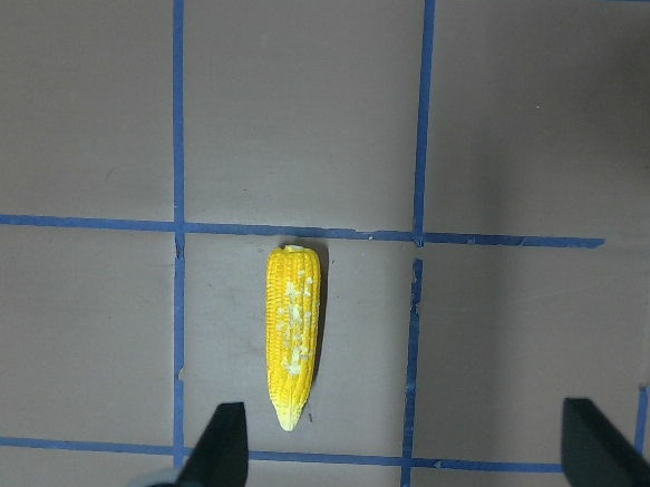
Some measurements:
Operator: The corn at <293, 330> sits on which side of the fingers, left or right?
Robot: left
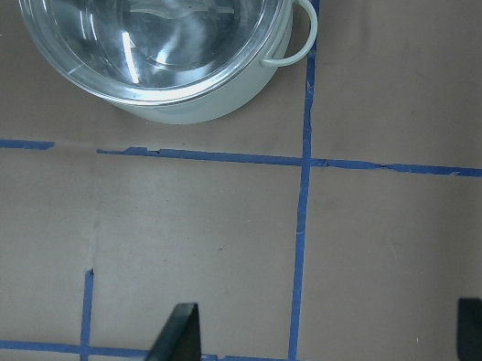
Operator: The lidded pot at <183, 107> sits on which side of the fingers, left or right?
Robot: left
